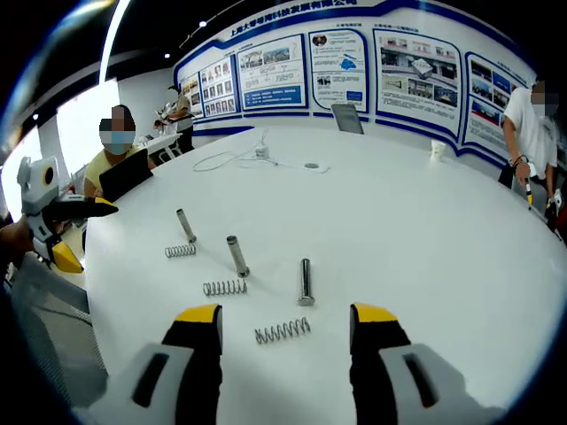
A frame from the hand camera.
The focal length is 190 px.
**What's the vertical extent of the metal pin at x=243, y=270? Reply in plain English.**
The metal pin at x=243, y=270 rises 5.7 cm from the tabletop.

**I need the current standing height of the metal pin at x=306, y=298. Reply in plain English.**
As it sits, the metal pin at x=306, y=298 is 1.6 cm tall.

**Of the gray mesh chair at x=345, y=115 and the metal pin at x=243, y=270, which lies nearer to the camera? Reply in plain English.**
Weighing the gray mesh chair at x=345, y=115 against the metal pin at x=243, y=270 for camera distance, the nearer is the metal pin.

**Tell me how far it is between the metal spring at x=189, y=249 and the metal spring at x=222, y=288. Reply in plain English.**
Between the metal spring at x=189, y=249 and the metal spring at x=222, y=288, the distance is 10.2 cm.

